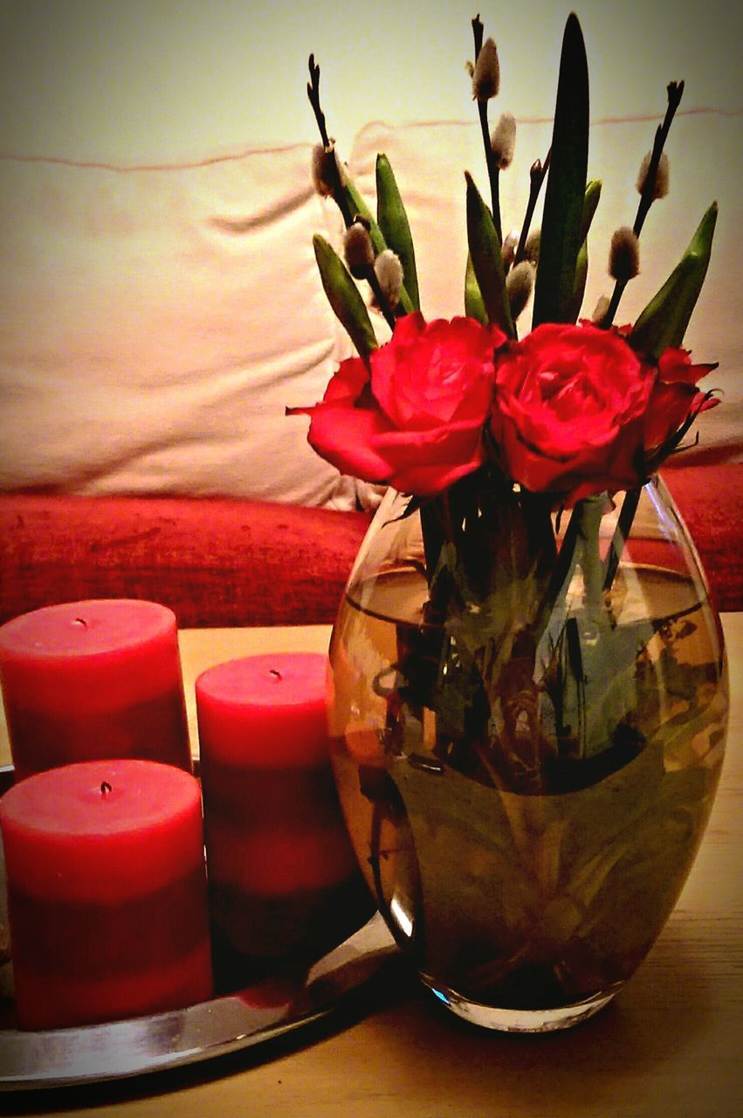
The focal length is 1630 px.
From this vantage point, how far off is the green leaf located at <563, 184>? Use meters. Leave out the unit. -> 0.611
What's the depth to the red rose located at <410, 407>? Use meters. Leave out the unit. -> 0.596
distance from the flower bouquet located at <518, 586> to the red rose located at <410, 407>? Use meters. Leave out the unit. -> 0.083
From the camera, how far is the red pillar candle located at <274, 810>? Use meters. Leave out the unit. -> 0.734
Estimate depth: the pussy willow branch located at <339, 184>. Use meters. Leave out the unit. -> 0.632
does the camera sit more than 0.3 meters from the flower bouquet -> yep
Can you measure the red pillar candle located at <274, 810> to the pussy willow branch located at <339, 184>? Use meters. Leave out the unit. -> 0.279
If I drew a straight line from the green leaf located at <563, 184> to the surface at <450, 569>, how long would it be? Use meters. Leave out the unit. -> 0.152
